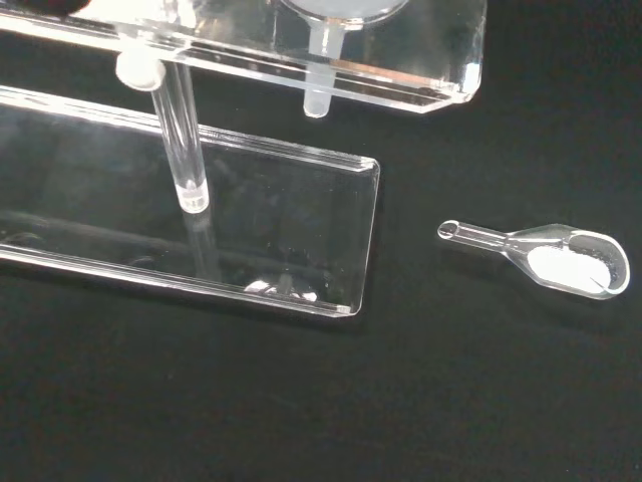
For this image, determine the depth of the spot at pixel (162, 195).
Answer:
Close to 33.8 cm.
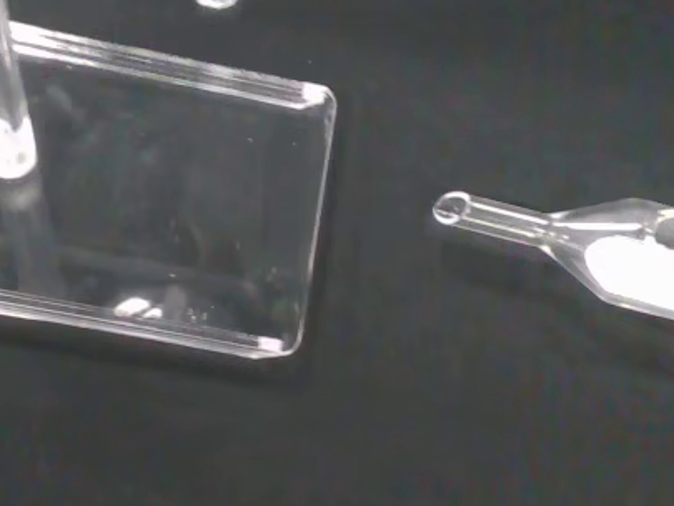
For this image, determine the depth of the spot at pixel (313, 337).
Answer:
Close to 31.7 cm.
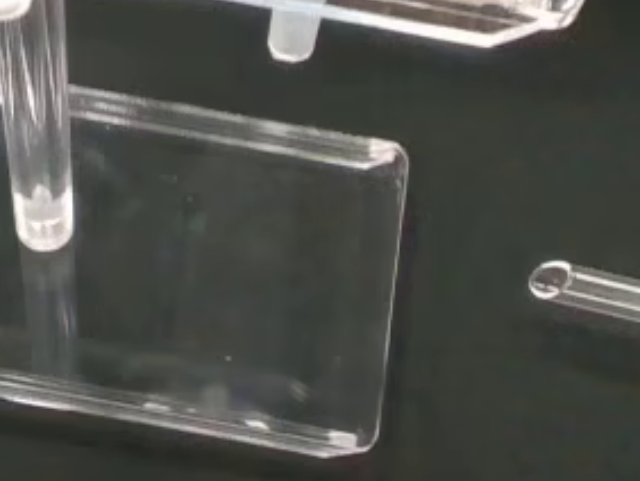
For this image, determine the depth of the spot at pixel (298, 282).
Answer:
Close to 38.9 cm.
